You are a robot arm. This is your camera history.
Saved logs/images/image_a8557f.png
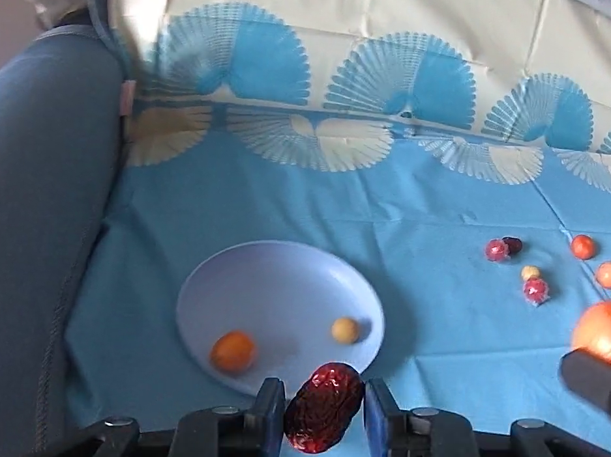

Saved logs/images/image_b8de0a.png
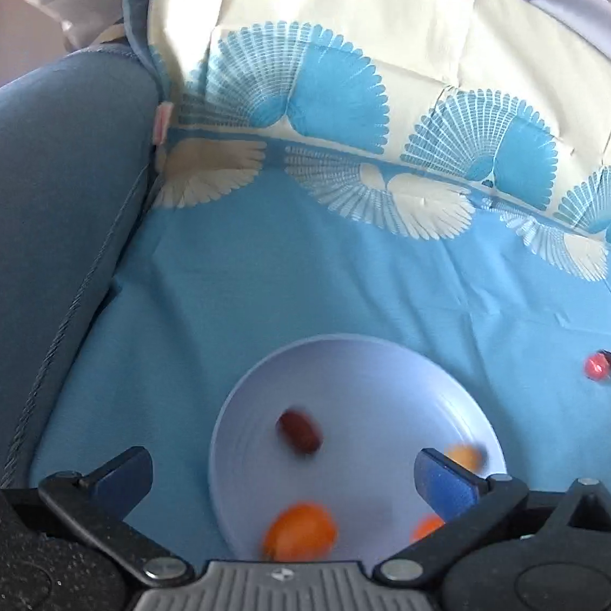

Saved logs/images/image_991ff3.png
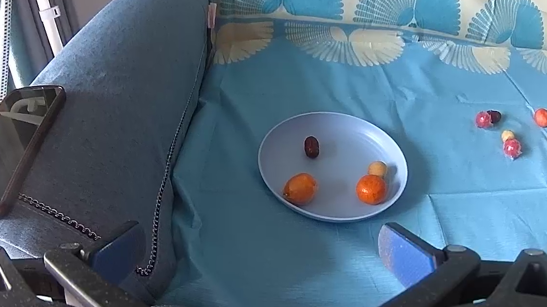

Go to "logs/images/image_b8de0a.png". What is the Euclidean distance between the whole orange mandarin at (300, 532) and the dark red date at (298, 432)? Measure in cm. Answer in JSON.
{"estimate_cm": 7.2}
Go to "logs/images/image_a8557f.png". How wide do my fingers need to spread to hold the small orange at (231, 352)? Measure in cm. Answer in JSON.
{"estimate_cm": 3.6}
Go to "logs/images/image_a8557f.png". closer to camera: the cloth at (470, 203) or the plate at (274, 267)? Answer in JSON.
{"estimate": "plate"}
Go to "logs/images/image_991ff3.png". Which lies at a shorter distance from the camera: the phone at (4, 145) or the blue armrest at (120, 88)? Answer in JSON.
{"estimate": "phone"}
